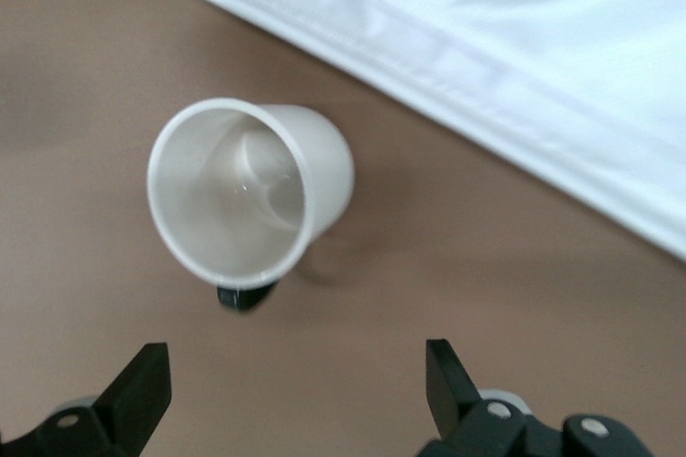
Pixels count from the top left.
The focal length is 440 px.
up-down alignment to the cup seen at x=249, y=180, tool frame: 5.0 cm up
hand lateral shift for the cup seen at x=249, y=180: 4.1 cm left
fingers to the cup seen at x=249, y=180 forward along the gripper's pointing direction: 13.7 cm
